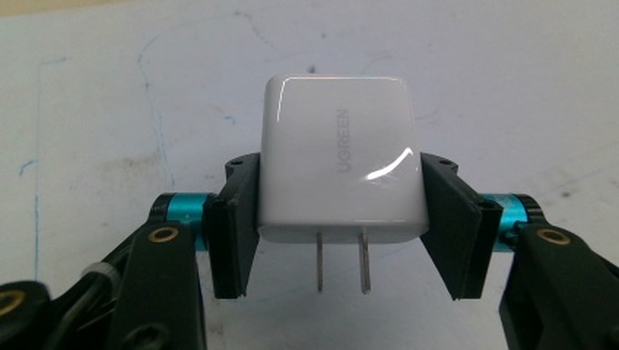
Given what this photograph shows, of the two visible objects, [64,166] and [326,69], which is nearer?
[64,166]

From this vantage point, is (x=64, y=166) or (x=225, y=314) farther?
(x=64, y=166)

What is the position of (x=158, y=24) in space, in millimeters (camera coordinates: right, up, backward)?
(-95, 95, -197)

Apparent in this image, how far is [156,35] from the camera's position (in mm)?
192

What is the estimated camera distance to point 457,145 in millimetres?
170

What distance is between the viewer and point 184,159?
5.96 inches

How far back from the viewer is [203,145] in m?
0.157

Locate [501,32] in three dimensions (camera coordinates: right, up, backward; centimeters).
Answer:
(13.5, 10.1, -22.2)

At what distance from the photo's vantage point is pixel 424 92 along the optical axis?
18.7 centimetres

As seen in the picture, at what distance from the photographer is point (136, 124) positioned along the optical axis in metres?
0.159

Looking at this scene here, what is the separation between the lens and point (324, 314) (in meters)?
0.123

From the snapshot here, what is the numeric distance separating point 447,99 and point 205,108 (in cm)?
13.8

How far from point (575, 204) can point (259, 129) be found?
16.4 centimetres

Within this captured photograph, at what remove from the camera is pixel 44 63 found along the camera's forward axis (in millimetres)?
174

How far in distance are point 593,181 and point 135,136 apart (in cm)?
23.7

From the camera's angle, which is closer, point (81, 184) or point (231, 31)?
point (81, 184)

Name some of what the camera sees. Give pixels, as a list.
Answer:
- white charger [336, 165]

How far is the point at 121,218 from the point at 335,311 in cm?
9.8
